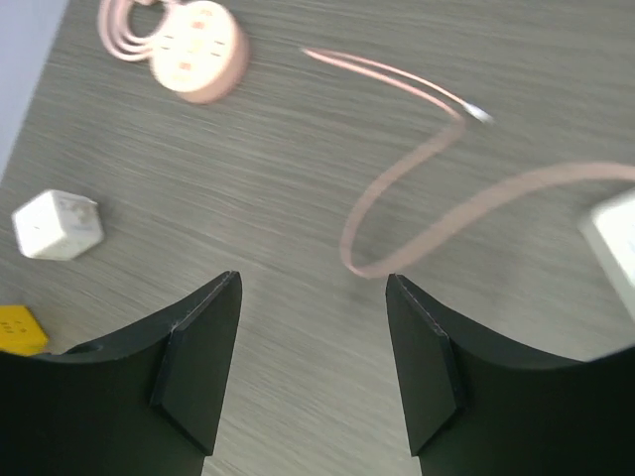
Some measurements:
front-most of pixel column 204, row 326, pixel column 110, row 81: pixel column 204, row 326
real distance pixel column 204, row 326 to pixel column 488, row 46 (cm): 34.4
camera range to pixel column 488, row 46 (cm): 33.1
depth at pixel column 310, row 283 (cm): 35.8
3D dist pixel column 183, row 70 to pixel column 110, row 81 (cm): 13.1
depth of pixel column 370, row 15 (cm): 36.8
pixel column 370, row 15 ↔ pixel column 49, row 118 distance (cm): 41.2
